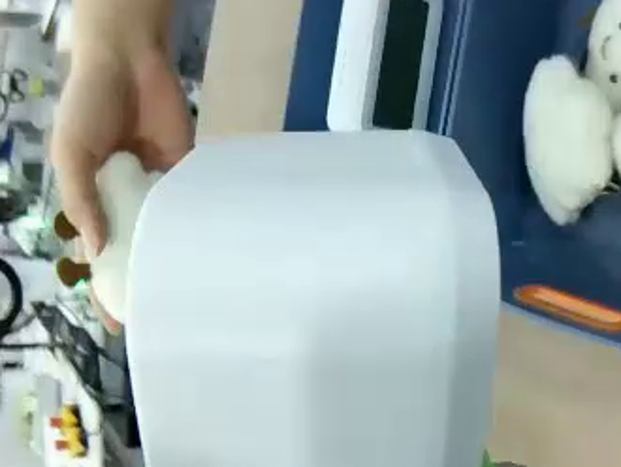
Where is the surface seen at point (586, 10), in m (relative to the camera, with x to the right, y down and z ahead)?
(0.189, -0.156, 0.430)

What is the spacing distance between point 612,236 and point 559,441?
0.506ft

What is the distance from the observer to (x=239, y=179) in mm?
90

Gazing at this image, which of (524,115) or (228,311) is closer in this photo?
(228,311)

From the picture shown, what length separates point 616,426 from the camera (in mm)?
415

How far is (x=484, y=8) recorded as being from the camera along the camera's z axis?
0.411 m

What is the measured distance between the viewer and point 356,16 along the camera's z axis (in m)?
0.523

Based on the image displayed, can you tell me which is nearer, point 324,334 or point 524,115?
point 324,334

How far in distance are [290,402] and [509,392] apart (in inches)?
17.82

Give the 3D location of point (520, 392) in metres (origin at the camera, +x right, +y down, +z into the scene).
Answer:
(0.156, 0.120, 0.486)

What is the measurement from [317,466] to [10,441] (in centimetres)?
419.7

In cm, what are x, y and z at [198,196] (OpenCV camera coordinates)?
(-1.5, -0.5, 8.8)

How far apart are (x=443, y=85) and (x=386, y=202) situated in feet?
1.604

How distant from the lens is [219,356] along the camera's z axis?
0.080 metres

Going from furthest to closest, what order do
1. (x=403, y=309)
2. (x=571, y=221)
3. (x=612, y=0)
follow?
(x=571, y=221) > (x=612, y=0) > (x=403, y=309)

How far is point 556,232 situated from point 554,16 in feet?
0.506

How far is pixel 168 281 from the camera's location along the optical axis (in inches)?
3.19

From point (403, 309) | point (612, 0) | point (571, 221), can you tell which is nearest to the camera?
point (403, 309)

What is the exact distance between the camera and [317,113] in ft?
1.933

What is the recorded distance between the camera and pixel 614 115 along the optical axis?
370 mm

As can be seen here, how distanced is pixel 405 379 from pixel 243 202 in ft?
0.097

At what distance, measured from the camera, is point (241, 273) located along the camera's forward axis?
8.0cm
